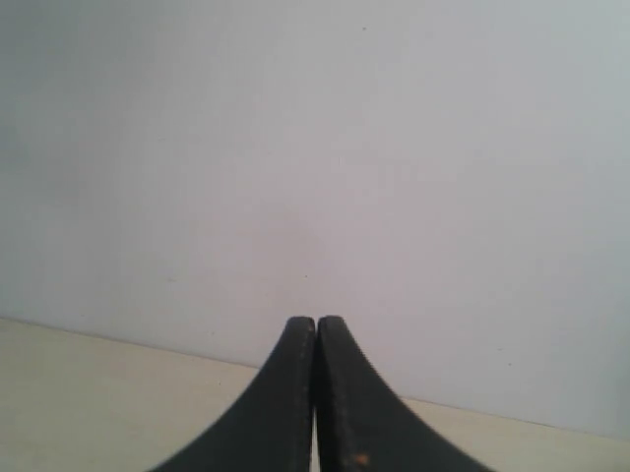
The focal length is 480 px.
Which is closest to the camera between the pale wall at (345,148) and the point at (34,149)?
The pale wall at (345,148)
Range to the point at (118,43) (cm)?
71.0 centimetres
Let me check the distance from the pale wall at (345,148) to the point at (34,149). Report lengths in cm.
51.4 centimetres
What's the depth to the point at (558,271) (cm)?
62.4 centimetres
Is the point at (256,74) less than 31 centimetres from the camera? (yes/no)
No
